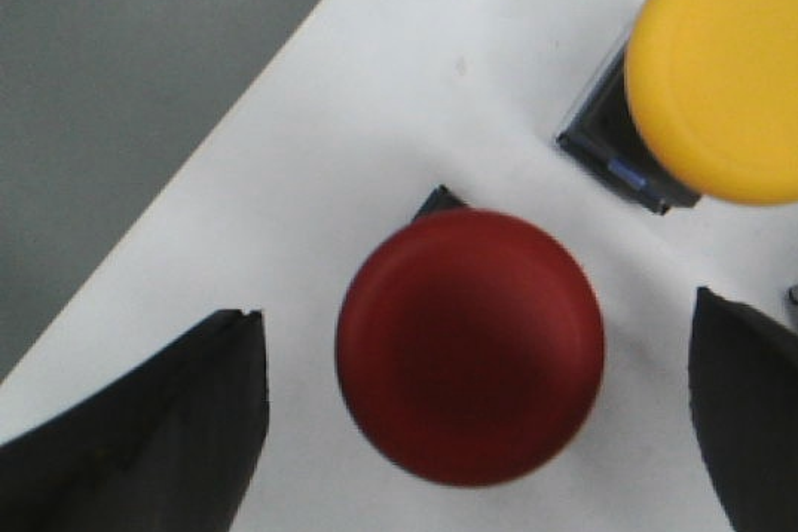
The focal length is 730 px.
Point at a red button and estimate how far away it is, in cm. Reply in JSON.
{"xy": [470, 333], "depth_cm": 10.2}
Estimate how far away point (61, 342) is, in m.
0.176
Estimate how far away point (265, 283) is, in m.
0.177
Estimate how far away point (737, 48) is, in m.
0.102
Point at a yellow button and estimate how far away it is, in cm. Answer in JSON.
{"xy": [761, 70], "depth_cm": 10.2}
